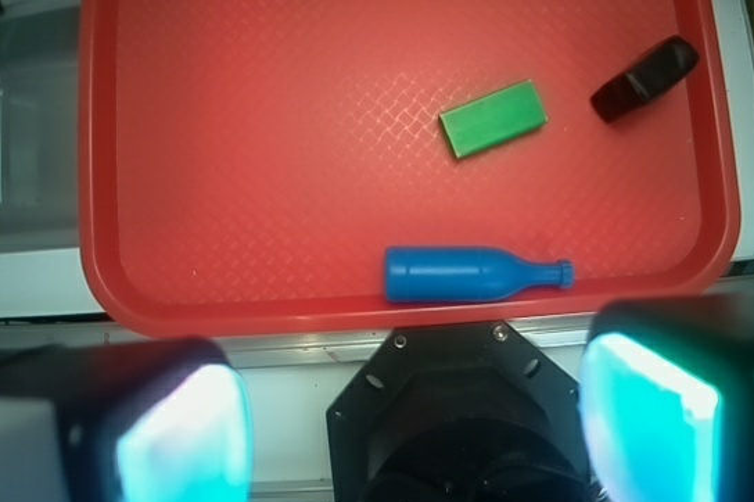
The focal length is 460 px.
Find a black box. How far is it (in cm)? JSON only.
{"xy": [643, 79], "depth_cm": 25.3}
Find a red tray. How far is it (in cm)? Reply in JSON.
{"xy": [276, 311], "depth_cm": 26.9}
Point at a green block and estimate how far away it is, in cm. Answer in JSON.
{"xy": [494, 118], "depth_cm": 28.2}
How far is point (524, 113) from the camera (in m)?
0.28
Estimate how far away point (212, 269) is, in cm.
28.0
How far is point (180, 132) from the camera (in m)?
0.28
